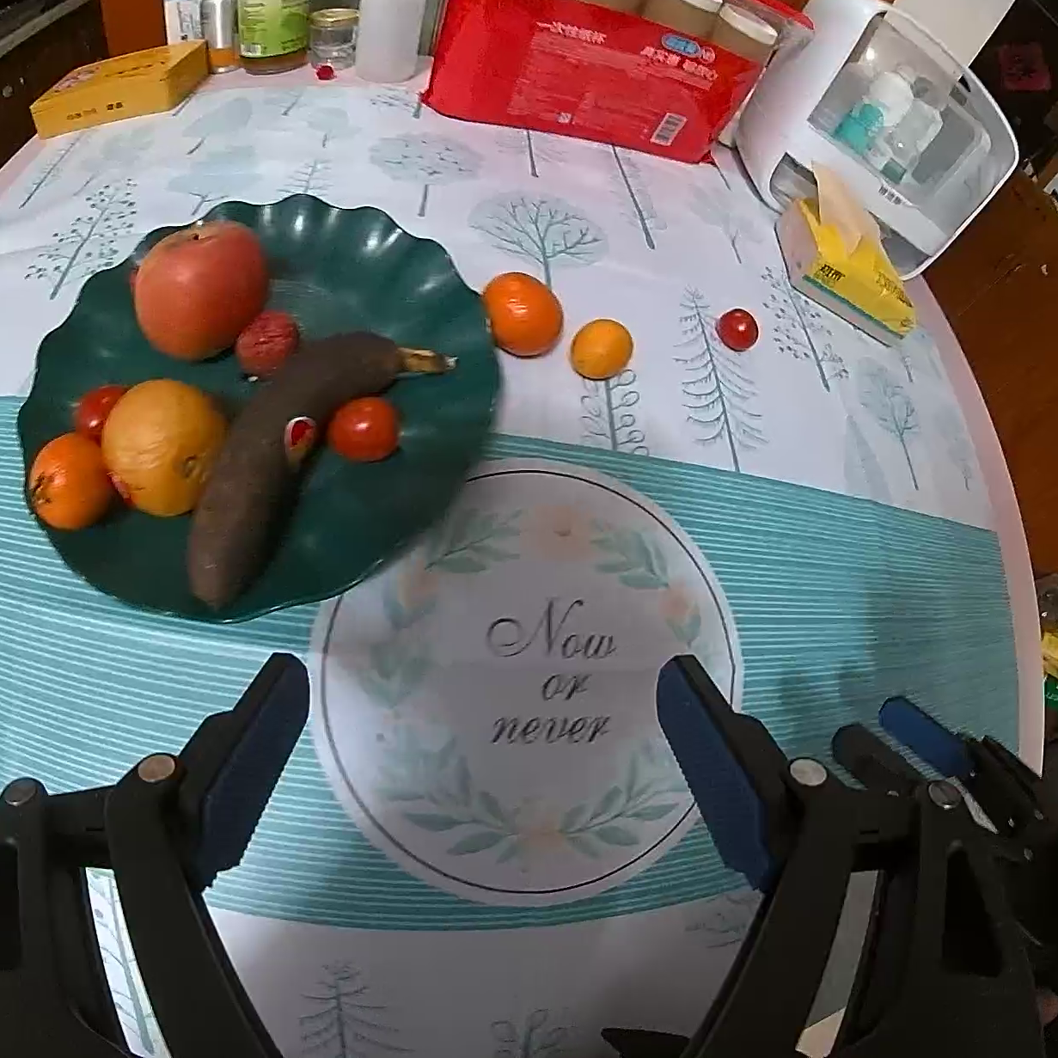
the small red tomato located at (x=362, y=431) span across: 3 cm
closer to viewer the small red tomato located at (x=362, y=431) vs the dark green plate: the small red tomato
